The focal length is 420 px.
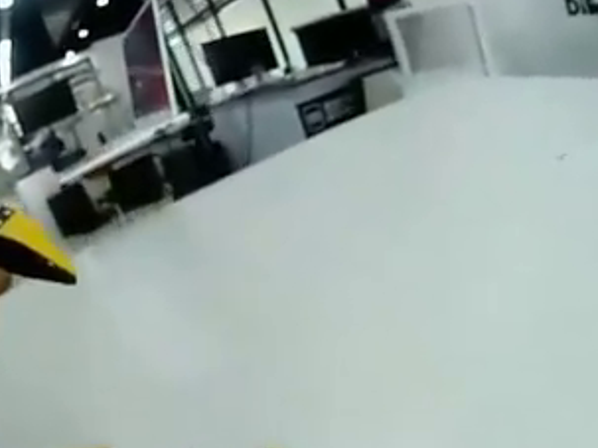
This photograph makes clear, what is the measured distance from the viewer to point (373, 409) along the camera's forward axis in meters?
0.193

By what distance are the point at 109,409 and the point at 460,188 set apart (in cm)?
37.5

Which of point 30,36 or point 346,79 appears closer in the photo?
point 346,79

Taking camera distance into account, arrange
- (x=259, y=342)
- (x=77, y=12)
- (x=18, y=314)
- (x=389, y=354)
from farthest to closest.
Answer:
(x=77, y=12) → (x=18, y=314) → (x=259, y=342) → (x=389, y=354)

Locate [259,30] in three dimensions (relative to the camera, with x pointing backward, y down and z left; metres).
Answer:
(-2.520, -1.261, 0.196)

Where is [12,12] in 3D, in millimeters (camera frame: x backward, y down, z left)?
(-2789, -2029, 2443)

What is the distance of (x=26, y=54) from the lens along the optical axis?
140.04 inches

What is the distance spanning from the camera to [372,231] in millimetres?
373

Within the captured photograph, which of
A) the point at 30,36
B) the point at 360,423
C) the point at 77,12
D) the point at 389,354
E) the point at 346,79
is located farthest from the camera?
the point at 30,36

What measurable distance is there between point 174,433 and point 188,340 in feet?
0.289

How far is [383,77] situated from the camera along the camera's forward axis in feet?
6.743

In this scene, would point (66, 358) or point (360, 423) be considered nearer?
point (360, 423)

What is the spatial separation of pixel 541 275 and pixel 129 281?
0.378 m

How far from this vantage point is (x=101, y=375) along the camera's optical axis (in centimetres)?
26.0

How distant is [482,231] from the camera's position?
32.4 centimetres

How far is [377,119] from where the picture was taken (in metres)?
0.795

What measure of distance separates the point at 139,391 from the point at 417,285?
200 millimetres

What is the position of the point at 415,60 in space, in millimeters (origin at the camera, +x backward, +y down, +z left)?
(-1684, -700, -541)

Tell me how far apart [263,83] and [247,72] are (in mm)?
160

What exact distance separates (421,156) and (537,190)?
19.3 cm

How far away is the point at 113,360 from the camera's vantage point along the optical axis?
275 mm

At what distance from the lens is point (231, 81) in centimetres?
245.8

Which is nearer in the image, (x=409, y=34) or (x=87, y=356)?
(x=87, y=356)
